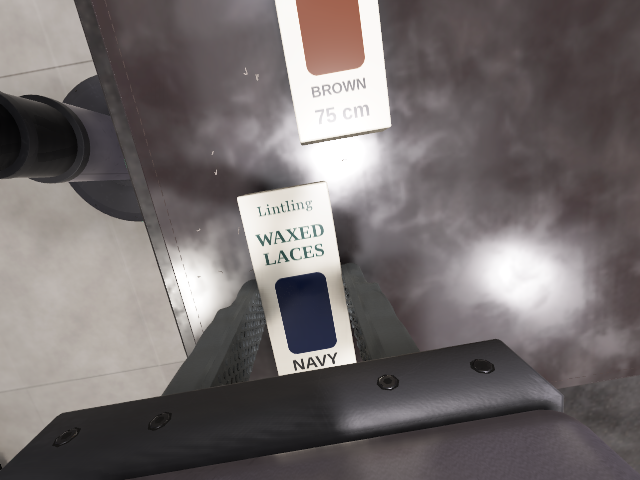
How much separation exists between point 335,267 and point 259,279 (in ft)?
0.144

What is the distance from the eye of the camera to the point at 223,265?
0.621 feet

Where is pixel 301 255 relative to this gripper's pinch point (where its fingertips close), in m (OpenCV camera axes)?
(0.000, -0.022, -0.020)

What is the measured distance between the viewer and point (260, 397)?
65 millimetres

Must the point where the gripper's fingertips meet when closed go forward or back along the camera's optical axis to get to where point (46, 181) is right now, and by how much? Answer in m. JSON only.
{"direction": "forward", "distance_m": 0.394}

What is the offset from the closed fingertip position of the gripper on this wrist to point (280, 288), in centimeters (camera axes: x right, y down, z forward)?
(-1.3, -0.3, -1.6)

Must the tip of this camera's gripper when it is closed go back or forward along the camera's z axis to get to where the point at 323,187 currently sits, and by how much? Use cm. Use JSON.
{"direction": "back", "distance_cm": 2.8}

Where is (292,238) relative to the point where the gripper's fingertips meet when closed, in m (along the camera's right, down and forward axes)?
(-0.005, -0.032, -0.022)

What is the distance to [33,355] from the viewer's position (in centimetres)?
124.9

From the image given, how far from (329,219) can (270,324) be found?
7.2cm

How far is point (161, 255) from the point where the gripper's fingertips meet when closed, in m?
0.098

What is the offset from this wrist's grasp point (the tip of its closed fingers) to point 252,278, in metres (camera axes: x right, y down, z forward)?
(-0.034, -0.006, 0.009)

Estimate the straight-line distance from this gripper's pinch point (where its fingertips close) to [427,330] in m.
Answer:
0.094

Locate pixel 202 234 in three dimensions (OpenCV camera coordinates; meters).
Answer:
(-0.075, -0.003, 0.184)

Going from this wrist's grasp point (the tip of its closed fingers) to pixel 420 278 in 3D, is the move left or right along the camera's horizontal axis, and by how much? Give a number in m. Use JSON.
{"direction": "right", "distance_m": 0.078}

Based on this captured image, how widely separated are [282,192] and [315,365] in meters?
0.107

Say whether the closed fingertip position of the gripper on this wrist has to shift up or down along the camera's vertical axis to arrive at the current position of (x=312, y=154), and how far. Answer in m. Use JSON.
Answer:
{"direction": "up", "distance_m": 0.083}

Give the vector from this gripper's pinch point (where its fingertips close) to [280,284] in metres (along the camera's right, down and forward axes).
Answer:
(-0.013, -0.005, -0.016)

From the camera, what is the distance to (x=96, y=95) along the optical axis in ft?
2.571

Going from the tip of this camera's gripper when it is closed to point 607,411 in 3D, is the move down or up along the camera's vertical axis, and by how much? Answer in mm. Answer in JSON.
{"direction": "down", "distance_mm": 107}
